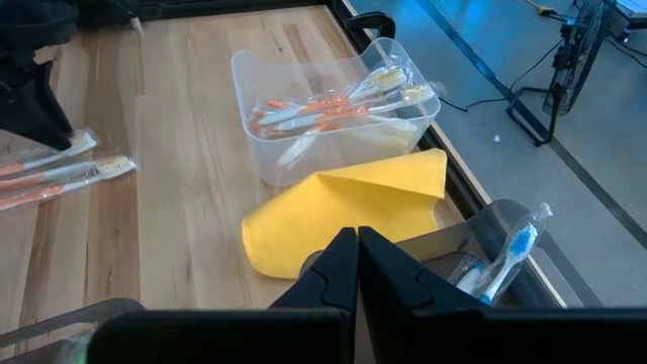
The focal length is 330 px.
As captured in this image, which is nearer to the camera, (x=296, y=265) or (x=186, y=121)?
(x=296, y=265)

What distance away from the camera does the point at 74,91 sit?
40.9cm

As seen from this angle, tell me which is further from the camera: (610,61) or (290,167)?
(610,61)

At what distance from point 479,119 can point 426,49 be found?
69.9 centimetres

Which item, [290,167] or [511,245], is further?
[290,167]

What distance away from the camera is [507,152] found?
5.482 ft

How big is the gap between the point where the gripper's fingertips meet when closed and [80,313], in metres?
0.185

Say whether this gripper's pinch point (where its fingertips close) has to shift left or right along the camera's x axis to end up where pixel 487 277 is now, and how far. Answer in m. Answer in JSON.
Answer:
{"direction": "right", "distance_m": 0.114}

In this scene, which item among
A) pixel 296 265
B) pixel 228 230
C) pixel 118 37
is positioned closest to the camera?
pixel 296 265

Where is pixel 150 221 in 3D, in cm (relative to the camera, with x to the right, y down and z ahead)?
(-17.4, 3.8, 31.5)

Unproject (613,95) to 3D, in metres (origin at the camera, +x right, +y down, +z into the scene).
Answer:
(1.801, -0.552, 2.056)

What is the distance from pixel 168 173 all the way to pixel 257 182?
0.096 meters

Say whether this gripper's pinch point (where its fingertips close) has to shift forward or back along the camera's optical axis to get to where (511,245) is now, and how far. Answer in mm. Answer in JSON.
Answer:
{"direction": "forward", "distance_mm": 142}

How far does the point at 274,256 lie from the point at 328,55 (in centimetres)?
33.9

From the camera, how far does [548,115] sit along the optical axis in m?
1.822

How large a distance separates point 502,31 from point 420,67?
3.019ft

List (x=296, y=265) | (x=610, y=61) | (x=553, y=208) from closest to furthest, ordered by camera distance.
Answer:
(x=296, y=265), (x=553, y=208), (x=610, y=61)

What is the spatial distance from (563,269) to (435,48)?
2.267 m

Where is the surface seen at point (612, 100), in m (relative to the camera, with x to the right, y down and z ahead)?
(1.768, -0.513, 2.026)

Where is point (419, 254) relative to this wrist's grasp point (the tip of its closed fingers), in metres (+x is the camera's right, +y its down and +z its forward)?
(0.071, 0.047, 0.188)

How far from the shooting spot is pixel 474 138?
5.607ft

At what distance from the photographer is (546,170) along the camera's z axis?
63.75 inches

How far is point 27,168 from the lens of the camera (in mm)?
336

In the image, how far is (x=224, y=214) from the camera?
32.8 centimetres

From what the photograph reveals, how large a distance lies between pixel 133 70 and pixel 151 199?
22.1 cm

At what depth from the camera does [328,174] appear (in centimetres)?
32.1

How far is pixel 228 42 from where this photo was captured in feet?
1.632
